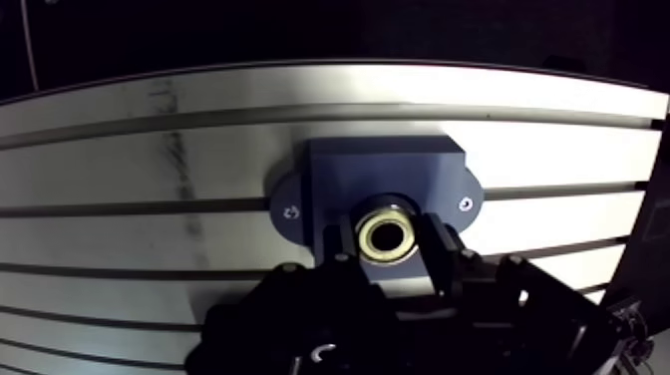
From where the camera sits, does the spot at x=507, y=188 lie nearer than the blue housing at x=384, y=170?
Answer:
no
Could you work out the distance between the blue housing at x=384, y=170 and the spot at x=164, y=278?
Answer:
The distance is about 159 millimetres.
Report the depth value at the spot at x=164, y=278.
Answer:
Estimated at 233 millimetres.
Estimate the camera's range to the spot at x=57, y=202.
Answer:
It's roughly 200 millimetres from the lens.
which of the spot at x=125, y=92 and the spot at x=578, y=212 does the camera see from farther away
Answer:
The spot at x=578, y=212 sits farther back.
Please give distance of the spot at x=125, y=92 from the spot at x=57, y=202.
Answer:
About 91 millimetres.
